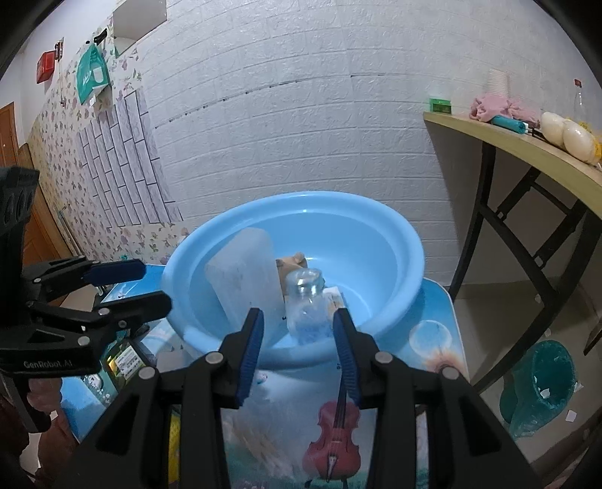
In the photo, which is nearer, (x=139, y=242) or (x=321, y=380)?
(x=321, y=380)

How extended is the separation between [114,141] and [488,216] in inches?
53.85

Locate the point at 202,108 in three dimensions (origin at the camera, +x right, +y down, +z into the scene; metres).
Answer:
(-0.303, -0.458, 0.579)

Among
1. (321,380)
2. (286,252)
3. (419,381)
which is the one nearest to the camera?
(419,381)

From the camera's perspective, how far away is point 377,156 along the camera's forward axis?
23.43 inches

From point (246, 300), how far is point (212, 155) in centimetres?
66.0

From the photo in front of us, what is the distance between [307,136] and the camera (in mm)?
600

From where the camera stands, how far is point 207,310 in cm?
22.0

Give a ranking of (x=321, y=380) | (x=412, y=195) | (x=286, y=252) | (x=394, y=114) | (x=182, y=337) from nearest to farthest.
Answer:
(x=182, y=337) → (x=321, y=380) → (x=286, y=252) → (x=394, y=114) → (x=412, y=195)

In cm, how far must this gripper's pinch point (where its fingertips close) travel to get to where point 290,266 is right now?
12.9

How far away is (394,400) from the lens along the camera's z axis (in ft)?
0.180

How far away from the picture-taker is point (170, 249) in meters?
0.985

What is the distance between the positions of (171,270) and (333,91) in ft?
1.924

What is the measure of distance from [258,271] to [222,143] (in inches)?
24.47

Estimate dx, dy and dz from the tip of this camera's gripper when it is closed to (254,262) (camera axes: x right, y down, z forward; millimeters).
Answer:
(-37, -29, 55)

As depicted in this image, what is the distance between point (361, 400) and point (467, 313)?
1010 millimetres

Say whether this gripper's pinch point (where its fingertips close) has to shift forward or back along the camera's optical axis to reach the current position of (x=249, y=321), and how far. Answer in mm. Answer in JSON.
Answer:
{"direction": "back", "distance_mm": 26}

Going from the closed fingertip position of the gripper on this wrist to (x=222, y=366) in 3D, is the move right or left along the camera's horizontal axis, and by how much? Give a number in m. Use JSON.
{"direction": "left", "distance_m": 0.028}

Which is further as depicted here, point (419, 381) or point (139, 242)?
point (139, 242)

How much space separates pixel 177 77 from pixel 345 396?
2.931 feet

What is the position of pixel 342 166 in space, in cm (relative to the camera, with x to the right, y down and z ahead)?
(13.0, -25.6, 63.6)

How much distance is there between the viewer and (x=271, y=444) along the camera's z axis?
0.143m

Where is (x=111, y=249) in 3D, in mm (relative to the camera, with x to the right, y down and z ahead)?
(-1187, -28, 1109)

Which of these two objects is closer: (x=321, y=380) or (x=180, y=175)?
(x=321, y=380)

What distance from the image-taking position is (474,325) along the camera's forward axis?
0.713 m

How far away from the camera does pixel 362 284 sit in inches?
10.63

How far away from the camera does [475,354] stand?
0.624 metres
